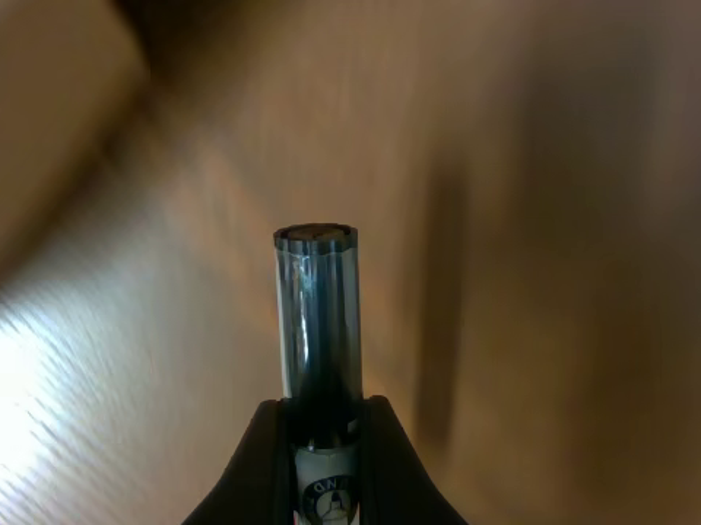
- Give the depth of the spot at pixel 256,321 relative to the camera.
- Roughly 7.9 in
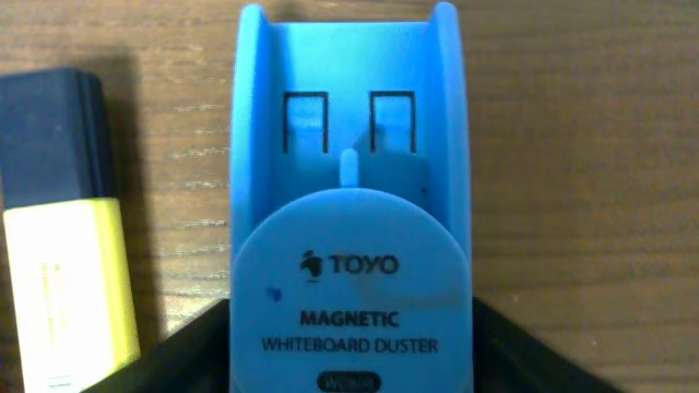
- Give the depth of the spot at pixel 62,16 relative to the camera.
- Roughly 4.1 in
